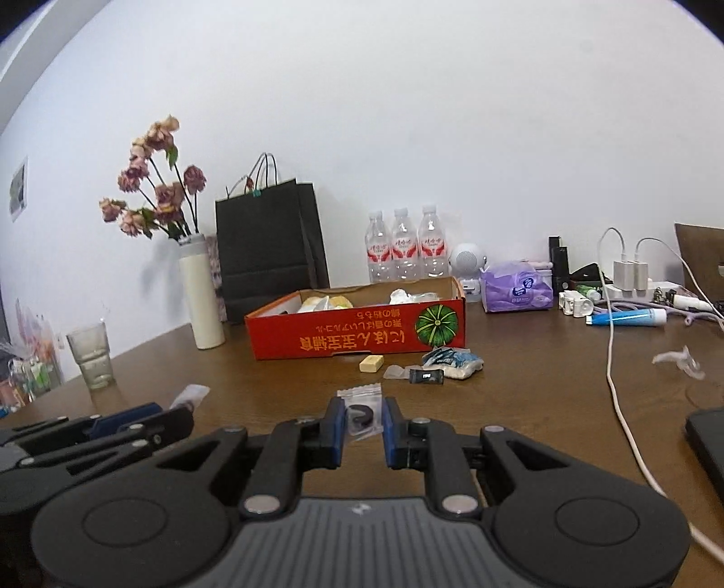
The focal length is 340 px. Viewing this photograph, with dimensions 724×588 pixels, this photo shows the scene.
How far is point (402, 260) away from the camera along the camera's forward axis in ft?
2.481

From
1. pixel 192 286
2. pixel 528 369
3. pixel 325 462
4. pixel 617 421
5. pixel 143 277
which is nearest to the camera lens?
pixel 325 462

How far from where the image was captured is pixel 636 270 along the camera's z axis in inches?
20.01

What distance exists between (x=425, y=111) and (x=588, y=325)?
0.613 metres

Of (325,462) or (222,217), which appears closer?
(325,462)

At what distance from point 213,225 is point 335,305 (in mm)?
530

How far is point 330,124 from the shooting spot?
2.466 ft

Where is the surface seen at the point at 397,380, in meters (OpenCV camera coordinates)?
(0.039, 0.062, 0.382)

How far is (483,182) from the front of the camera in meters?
0.714

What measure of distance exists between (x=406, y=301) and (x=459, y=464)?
46.0cm

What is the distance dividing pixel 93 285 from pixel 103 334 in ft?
3.063

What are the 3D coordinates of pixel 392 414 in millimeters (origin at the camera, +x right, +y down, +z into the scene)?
(10, 31, 115)

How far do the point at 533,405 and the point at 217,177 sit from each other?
0.961 m

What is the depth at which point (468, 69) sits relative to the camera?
0.635 metres

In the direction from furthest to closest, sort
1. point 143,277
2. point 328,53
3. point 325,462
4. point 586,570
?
point 143,277
point 328,53
point 325,462
point 586,570

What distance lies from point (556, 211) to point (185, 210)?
3.243 ft

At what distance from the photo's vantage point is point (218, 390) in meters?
0.415

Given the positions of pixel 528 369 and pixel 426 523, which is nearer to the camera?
pixel 426 523

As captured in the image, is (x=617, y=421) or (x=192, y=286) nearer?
(x=617, y=421)

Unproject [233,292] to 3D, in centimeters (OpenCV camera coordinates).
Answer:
(-32.5, -8.4, 80.4)

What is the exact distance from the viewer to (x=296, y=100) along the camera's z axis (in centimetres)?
74.9

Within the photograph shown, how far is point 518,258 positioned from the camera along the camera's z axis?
74.3cm

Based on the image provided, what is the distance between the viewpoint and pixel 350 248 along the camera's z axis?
0.828 m
